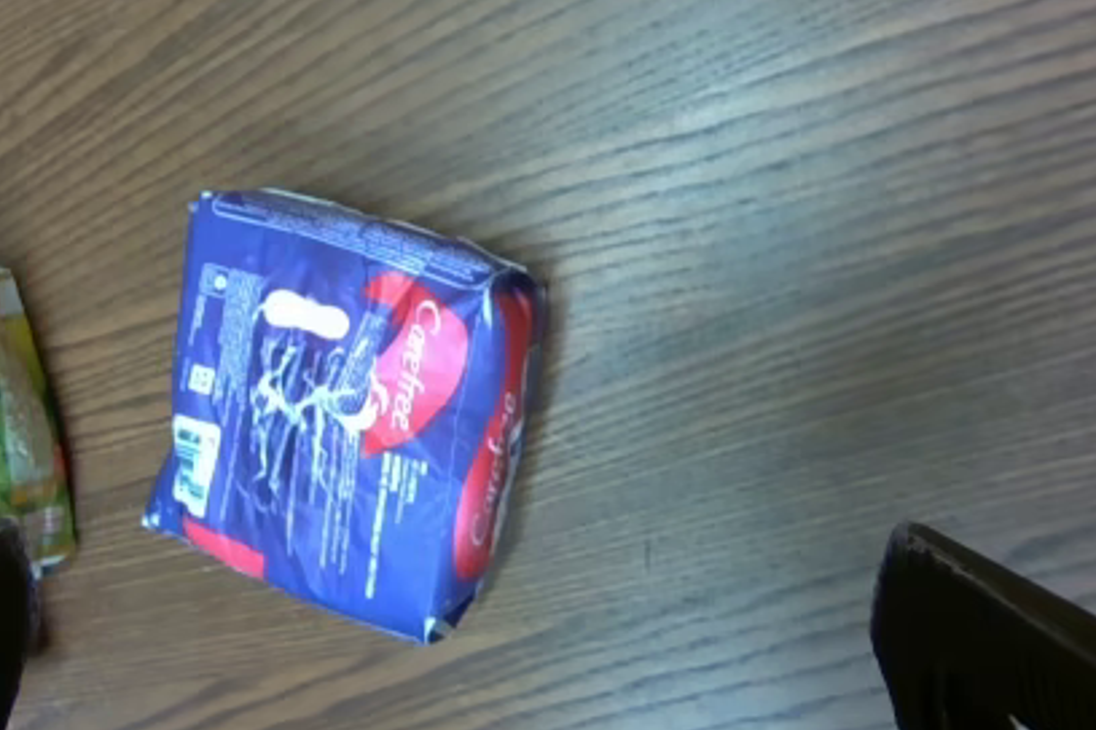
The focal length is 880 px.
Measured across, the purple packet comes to 12.1 cm.
